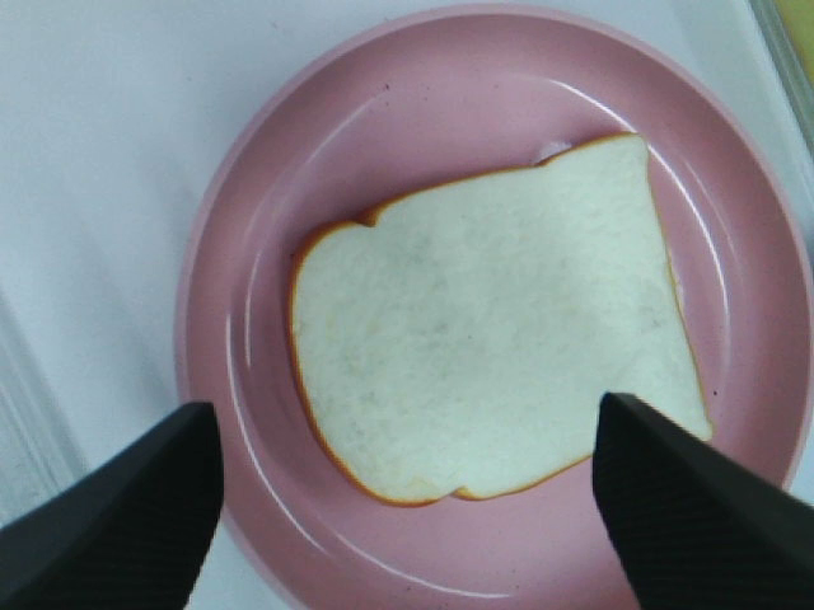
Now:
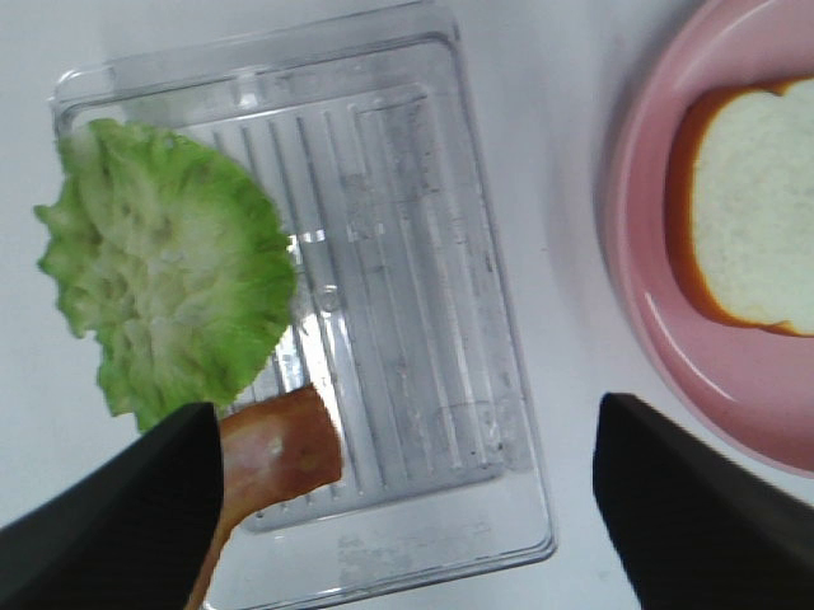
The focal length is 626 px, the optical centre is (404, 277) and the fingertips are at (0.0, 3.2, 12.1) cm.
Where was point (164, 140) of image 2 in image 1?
out of view
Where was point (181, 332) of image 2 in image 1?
out of view
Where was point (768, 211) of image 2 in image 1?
[397, 362]
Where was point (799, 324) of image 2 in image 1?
[476, 487]
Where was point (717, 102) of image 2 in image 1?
[306, 247]
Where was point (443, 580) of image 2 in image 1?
out of view
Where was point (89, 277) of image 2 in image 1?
out of view
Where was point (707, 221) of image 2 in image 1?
[327, 394]
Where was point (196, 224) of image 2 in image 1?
out of view
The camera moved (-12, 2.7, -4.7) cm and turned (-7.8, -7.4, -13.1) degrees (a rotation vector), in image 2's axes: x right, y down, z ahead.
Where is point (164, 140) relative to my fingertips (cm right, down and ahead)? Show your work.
Same point in image 1: out of view, so can't triangulate
Estimated depth ~ 23.3 cm
Right of the camera = (x - centre x) * depth / focal length = (164 - 404) * 23.3 / 626 = -8.9 cm
Down from the camera = (y - centre y) * depth / focal length = (140 - 277) * 23.3 / 626 = -5.1 cm
From the fingertips = (right, down, depth) - fingertips = (-8.9, -5.1, 23.3) - (0.0, 3.2, 12.1) = (-8.9, -8.3, 11.2) cm
Between the fingers? no
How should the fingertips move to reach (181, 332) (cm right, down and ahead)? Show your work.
Same point in image 1: out of view, so can't triangulate
Estimated depth ~ 23.7 cm
Right of the camera = (x - centre x) * depth / focal length = (181 - 404) * 23.7 / 626 = -8.4 cm
Down from the camera = (y - centre y) * depth / focal length = (332 - 277) * 23.7 / 626 = 2.1 cm
From the fingertips = (right, down, depth) - fingertips = (-8.4, 2.1, 23.7) - (0.0, 3.2, 12.1) = (-8.4, -1.1, 11.6) cm
Between the fingers? no
